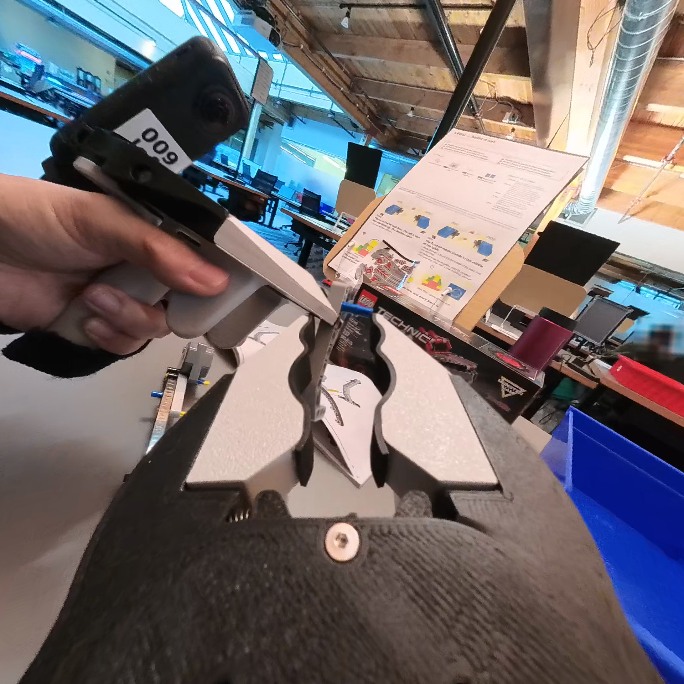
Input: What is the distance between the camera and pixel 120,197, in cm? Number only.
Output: 13.1
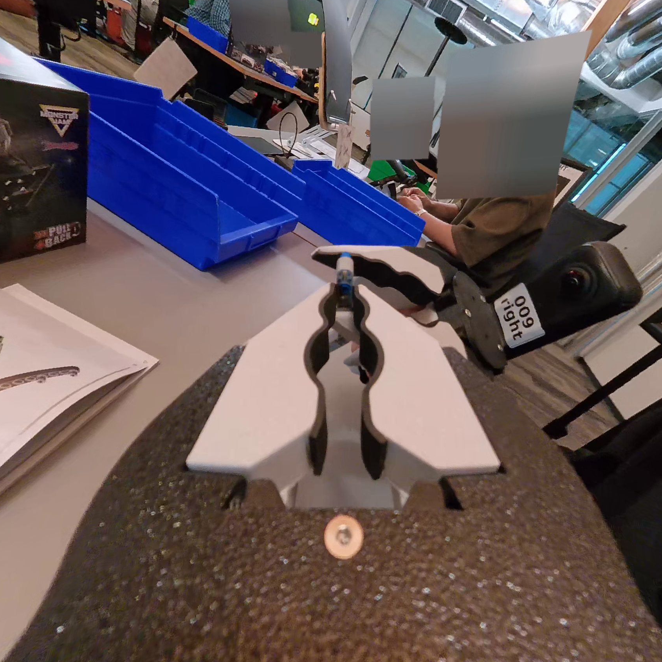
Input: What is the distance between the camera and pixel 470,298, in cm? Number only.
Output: 22.3
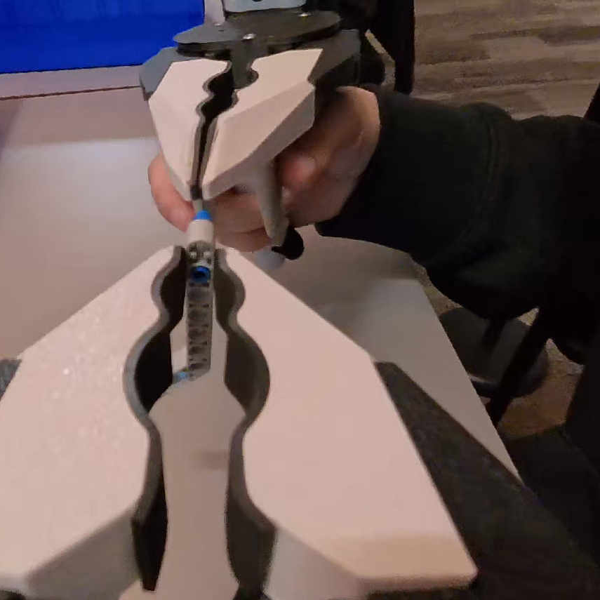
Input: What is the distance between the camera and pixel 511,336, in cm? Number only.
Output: 126.0
